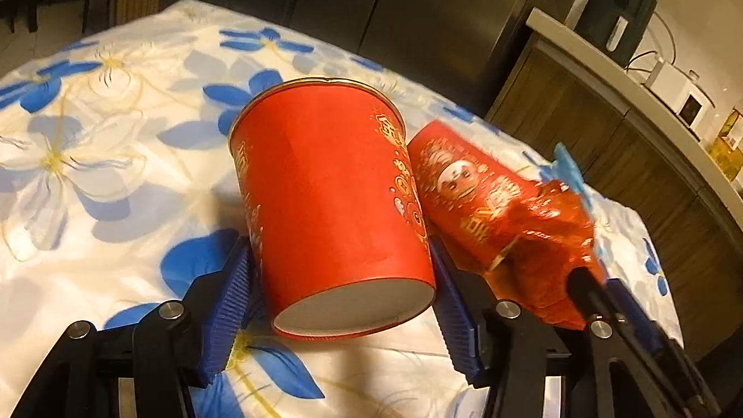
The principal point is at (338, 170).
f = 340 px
Compute the position of the red paper cup relative to the camera in centimetres. Axis convention: x right, y down, z forward. Answer: (-0.1, 1.1, 9.1)
